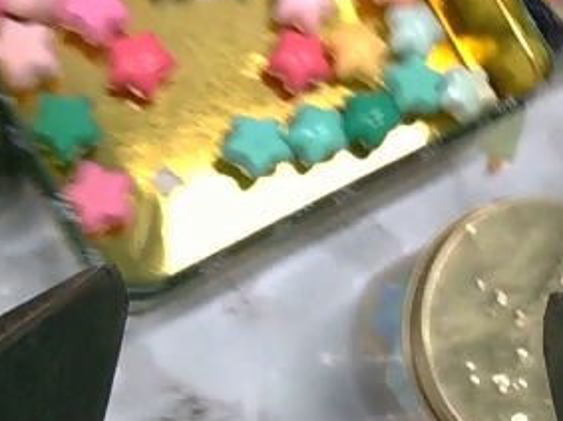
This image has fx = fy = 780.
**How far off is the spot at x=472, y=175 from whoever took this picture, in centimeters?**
30.7 centimeters

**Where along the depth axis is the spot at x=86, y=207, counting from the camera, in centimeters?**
24.9 centimeters

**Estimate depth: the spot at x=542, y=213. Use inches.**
9.2 inches

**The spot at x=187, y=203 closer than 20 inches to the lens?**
yes

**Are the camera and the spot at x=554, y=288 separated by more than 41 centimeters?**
no

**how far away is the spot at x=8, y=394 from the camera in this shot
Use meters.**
0.110 meters

